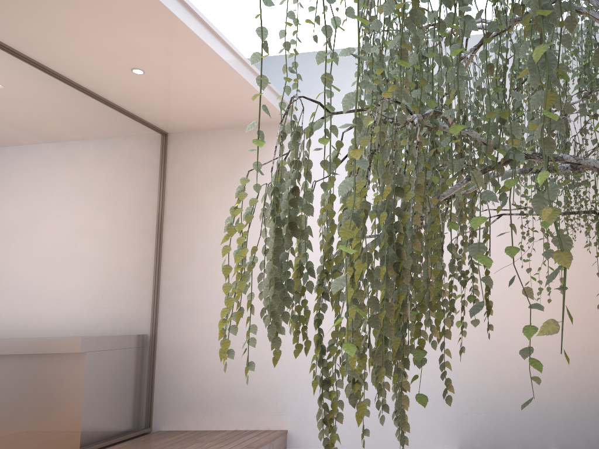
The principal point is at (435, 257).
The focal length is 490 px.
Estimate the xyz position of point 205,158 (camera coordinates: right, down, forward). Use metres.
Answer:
(-1.97, -0.84, 4.13)

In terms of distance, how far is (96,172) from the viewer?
11.3 feet

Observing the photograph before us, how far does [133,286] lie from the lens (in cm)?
377

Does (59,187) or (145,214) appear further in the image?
(145,214)

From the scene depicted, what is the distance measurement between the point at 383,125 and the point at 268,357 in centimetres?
343

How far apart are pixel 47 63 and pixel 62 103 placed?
0.25 meters

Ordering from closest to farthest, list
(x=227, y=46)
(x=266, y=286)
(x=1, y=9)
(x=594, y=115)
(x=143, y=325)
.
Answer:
(x=266, y=286), (x=594, y=115), (x=1, y=9), (x=227, y=46), (x=143, y=325)

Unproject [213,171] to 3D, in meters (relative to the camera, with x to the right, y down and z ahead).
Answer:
(-1.89, -0.72, 4.11)

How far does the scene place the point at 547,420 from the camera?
11.6 ft

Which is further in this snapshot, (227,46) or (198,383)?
(198,383)

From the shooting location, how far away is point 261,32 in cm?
98

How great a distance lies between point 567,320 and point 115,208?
11.3 feet

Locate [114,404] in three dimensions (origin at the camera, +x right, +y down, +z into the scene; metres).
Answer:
(-2.32, 1.06, 3.56)

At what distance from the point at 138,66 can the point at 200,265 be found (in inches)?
61.6

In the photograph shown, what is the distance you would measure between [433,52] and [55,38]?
2880 millimetres

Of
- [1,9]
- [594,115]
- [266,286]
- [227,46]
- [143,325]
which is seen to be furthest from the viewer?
[143,325]

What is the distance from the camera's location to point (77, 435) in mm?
3237

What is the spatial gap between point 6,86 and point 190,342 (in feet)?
6.83

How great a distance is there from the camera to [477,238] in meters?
3.75

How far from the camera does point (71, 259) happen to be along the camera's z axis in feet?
10.6

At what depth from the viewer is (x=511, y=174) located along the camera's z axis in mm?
996

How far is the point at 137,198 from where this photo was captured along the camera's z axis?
3.84 metres

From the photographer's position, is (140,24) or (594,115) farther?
(140,24)
